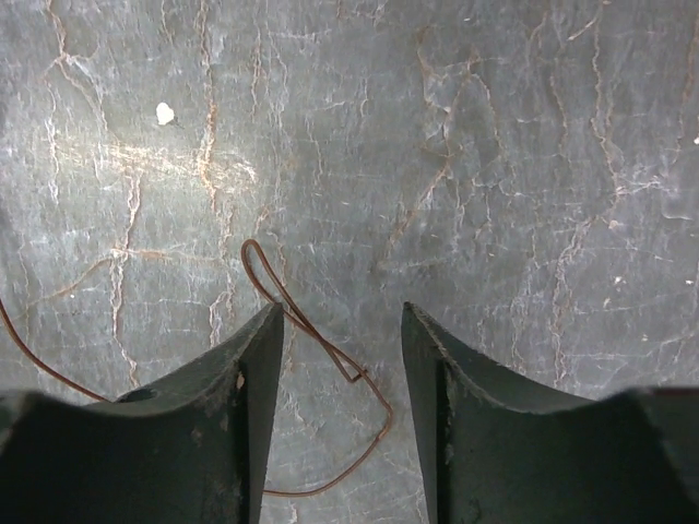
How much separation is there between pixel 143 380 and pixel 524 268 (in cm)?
17.0

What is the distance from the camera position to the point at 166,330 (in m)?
0.177

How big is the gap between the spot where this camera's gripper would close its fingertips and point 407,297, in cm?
4.1

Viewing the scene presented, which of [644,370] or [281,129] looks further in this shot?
[644,370]

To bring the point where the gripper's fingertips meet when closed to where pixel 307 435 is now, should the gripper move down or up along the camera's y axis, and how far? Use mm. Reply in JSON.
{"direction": "down", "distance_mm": 62}

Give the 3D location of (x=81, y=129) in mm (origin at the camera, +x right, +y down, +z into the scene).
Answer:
(-95, -47, 150)

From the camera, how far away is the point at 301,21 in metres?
0.144

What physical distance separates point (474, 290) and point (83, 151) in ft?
0.525

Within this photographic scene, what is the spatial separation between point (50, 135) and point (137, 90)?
0.036 meters

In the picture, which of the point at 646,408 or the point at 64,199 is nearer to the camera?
the point at 646,408

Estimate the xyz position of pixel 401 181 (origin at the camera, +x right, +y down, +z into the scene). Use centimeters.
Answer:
(2.1, -3.1, 16.3)

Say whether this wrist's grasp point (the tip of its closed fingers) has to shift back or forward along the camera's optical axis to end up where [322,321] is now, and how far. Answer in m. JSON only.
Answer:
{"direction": "forward", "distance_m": 0.031}

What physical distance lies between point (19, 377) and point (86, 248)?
6.9cm

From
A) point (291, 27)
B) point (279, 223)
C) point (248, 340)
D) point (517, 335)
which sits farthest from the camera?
point (517, 335)

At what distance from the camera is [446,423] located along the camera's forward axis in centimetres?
8.6

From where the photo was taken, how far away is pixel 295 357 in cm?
18.5

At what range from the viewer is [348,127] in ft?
0.511

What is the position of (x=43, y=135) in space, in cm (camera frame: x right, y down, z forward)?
(-10.8, -4.5, 15.0)

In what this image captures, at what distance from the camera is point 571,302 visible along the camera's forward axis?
18.5cm

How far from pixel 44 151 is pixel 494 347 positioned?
195 millimetres

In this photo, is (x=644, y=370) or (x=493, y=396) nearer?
(x=493, y=396)

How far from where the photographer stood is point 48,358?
178mm

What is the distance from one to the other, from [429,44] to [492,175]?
5.3 centimetres

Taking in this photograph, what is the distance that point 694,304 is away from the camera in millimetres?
188

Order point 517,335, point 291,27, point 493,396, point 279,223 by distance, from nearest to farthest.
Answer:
point 493,396
point 291,27
point 279,223
point 517,335

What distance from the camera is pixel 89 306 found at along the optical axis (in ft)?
0.564

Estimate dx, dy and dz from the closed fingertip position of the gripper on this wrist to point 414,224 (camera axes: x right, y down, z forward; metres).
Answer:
(0.029, -0.033, 0.019)
